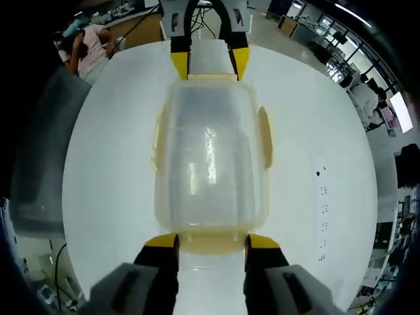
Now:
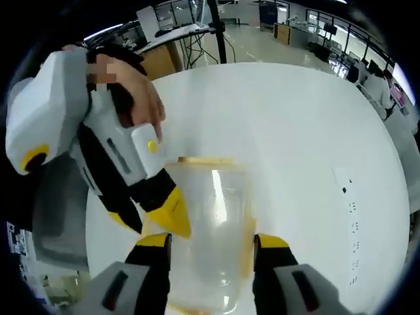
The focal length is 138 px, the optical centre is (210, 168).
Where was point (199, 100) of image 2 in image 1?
[196, 68]
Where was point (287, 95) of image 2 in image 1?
[280, 81]
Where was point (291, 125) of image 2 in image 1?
[279, 108]
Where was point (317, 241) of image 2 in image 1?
[292, 212]
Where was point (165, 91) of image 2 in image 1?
[162, 54]
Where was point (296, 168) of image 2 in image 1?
[279, 145]
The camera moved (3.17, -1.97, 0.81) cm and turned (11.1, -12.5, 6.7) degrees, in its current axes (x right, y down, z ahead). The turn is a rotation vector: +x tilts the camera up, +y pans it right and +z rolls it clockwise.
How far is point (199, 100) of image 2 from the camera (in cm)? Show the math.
Match in image 1: (196, 68)
Lens distortion: too large to triangulate
Estimated depth ≈ 31.0 cm
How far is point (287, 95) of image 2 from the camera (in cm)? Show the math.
Match in image 1: (280, 81)
Lens distortion: too large to triangulate
Estimated depth ≈ 28.8 cm
